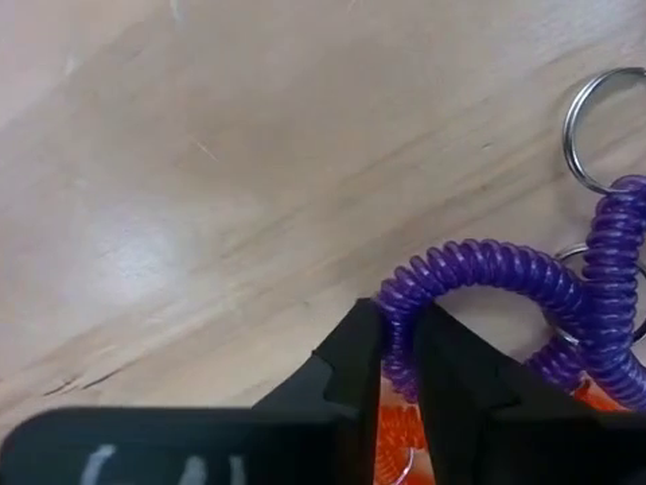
Query: Give me the range from the camera to the purple spring keychain located at (602, 303). Measure in cm.
Result: Roughly 8.4 cm.
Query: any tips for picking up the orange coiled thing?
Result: Lift it slowly and check it isn't snagged on anything nearby, since coils tangle and stretch easily.
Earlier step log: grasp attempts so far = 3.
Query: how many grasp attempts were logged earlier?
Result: 3 attempts
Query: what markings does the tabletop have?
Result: It has diagonal wood grain streaks with a few small dark cracks at the lower left.
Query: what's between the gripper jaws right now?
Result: a purple spiral coil
